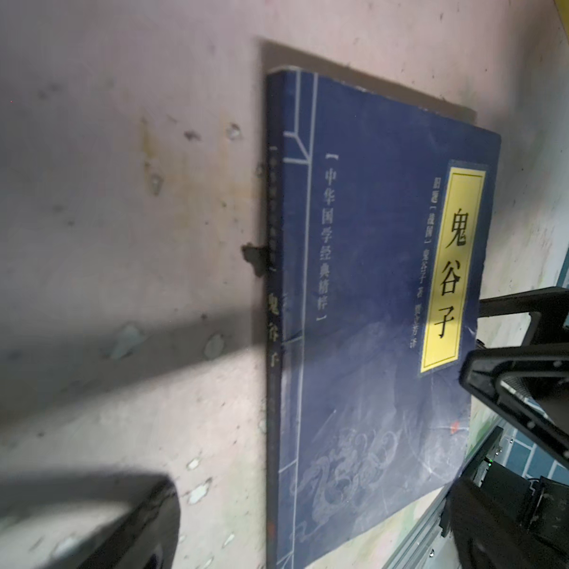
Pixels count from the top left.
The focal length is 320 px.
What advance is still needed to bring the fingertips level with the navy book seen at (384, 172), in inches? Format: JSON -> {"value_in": 2.0}
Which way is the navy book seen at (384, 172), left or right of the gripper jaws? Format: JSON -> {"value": "right"}
